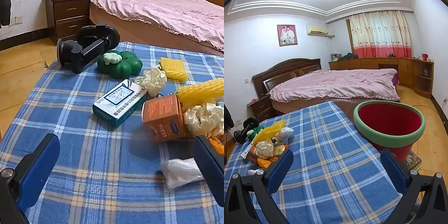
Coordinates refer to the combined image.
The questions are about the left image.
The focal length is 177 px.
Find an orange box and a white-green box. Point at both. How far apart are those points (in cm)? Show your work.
Orange box: at (162, 118), depth ≈ 21.2 cm
White-green box: at (119, 102), depth ≈ 27.4 cm
Offset in the image plane ≈ 5.7 cm
Depth offset = 27.4 - 21.2 = 6.2 cm
Total distance = sqrt(offset in the image plane^2 + depth offset^2) = sqrt(5.7^2 + 6.2^2) = 8.4 cm
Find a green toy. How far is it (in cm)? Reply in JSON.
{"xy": [120, 64], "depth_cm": 35.4}
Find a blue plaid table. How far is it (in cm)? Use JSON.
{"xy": [100, 184], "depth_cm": 18.3}
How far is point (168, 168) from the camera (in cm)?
17.9
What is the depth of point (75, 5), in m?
1.60
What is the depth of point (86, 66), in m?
0.39
